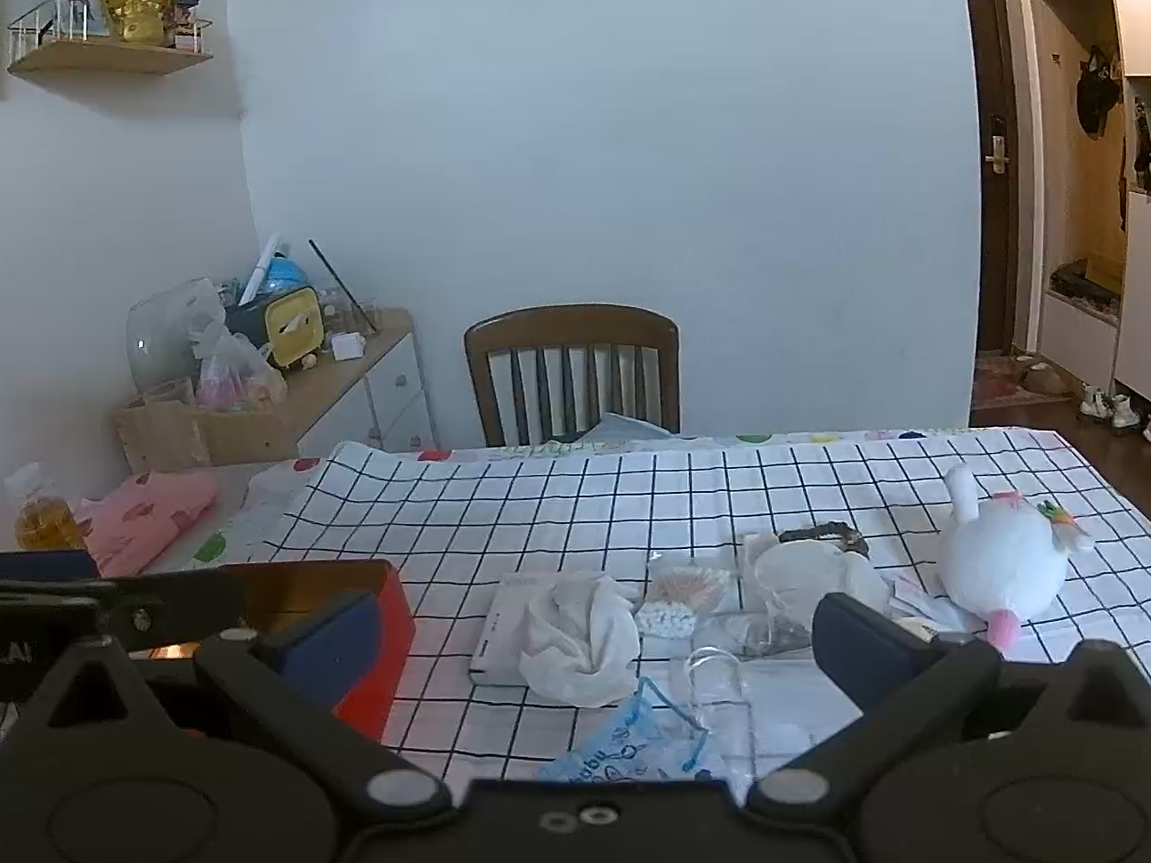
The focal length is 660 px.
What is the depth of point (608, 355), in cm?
133.1
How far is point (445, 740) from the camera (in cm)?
39.9
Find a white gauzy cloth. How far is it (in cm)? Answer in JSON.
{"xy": [582, 637], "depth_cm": 44.0}
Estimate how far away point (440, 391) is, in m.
1.474
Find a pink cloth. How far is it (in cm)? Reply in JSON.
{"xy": [148, 512], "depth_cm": 69.2}
